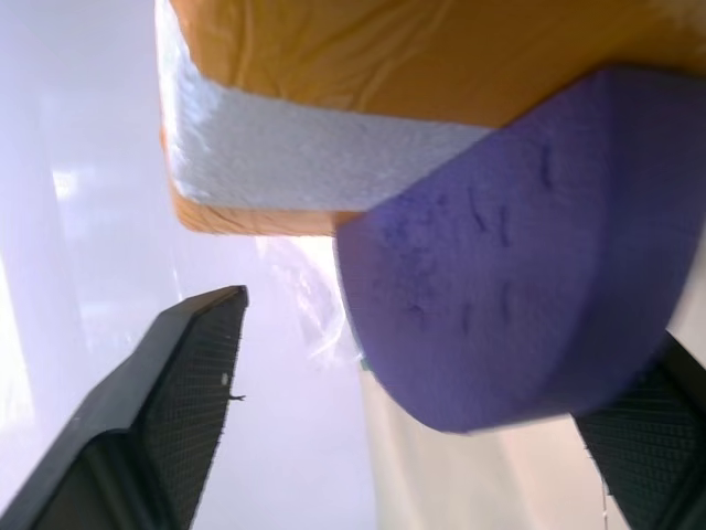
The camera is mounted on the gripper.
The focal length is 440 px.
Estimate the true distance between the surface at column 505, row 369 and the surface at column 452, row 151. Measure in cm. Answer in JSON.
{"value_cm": 3.3}

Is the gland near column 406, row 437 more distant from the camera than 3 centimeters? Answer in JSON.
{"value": null}

